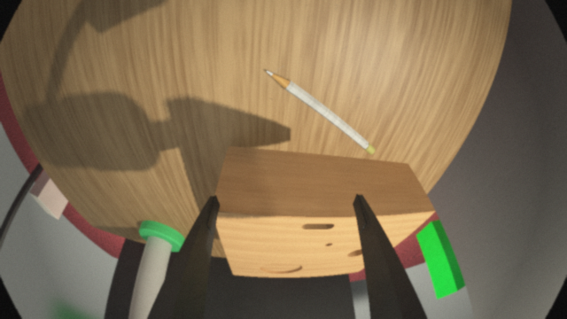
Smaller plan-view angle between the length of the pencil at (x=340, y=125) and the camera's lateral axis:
37 degrees
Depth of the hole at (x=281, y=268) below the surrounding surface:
0.4 centimetres
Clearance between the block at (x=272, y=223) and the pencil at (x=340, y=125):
1.0 centimetres
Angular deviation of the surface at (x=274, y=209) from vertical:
0 degrees
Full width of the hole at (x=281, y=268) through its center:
5.1 centimetres
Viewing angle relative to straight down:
42 degrees
